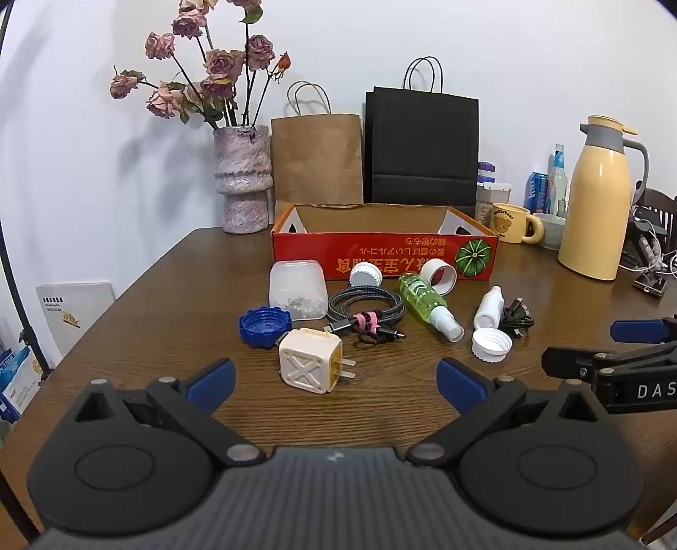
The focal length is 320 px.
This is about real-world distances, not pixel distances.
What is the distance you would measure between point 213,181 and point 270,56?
36.1 cm

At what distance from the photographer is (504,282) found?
1.443 feet

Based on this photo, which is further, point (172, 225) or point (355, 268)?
point (172, 225)

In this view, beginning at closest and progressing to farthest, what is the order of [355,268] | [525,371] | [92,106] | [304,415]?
[304,415], [525,371], [355,268], [92,106]

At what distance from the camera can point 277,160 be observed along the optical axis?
2.239 feet

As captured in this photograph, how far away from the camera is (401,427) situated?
0.209 meters

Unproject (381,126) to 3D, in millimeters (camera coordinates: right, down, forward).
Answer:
(95, -330, 609)

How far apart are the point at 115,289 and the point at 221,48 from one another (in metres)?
0.766

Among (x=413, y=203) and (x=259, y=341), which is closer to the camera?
(x=259, y=341)

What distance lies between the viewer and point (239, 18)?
21.80 inches

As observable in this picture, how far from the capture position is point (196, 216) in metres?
0.760

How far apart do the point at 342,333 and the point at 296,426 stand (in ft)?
0.415

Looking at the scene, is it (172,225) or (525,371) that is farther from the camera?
(172,225)

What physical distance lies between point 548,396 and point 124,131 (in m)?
0.961

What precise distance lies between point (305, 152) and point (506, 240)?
1.630ft

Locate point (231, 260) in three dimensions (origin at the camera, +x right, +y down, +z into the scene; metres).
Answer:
(-0.184, -0.038, 0.528)

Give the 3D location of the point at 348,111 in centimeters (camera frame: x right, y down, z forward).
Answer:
(2.8, -41.4, 68.6)

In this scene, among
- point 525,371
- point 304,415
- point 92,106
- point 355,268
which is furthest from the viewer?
point 92,106

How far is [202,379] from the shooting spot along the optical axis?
0.347ft

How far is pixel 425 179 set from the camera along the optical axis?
0.656 meters

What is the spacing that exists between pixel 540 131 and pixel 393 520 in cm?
102.8

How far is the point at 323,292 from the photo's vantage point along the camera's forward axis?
1.126 ft

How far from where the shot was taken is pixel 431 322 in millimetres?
315
